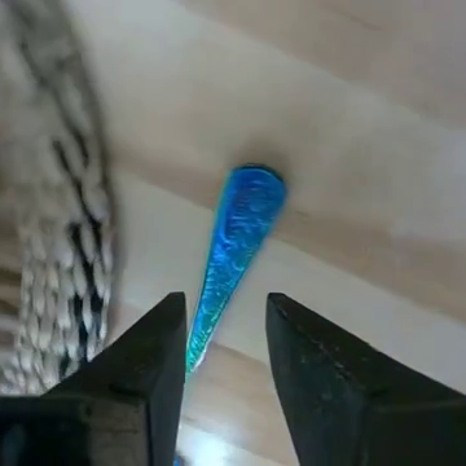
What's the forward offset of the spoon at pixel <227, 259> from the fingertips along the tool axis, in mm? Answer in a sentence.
The forward distance from the fingertips along the gripper's axis to the spoon at pixel <227, 259> is 17 mm.
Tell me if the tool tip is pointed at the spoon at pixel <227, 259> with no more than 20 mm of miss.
Yes
